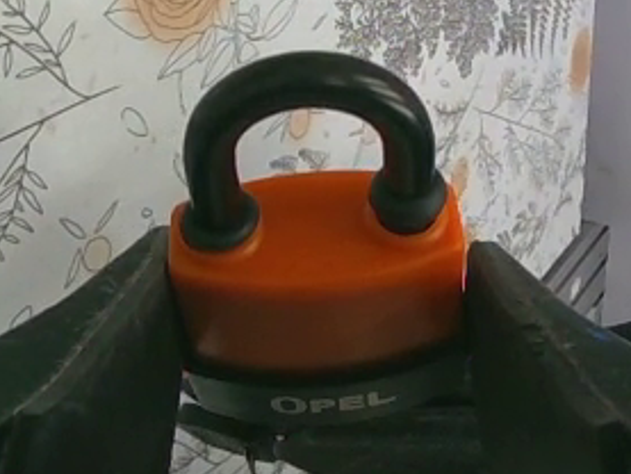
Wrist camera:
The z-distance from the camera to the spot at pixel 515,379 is 4 inches.
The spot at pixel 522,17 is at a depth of 17 inches.
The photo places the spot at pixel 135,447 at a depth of 4 inches.
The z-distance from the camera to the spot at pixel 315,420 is 6 inches.
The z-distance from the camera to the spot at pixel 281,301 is 5 inches.
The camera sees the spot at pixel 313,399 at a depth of 5 inches.
